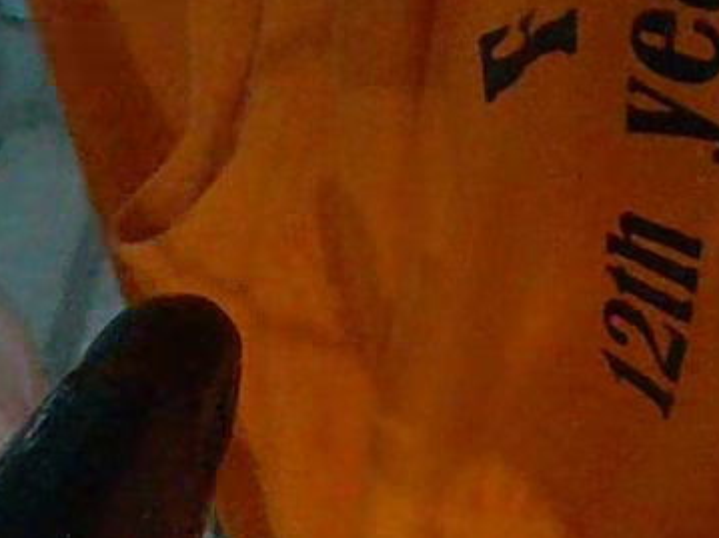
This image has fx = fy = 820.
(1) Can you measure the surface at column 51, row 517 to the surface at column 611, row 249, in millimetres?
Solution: 116 mm.
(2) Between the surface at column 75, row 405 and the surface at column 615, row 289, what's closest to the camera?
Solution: The surface at column 75, row 405.
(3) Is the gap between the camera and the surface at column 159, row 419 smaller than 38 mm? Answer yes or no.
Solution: No.
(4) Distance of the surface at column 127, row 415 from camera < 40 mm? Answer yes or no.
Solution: No.
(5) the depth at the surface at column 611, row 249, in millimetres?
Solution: 152 mm.
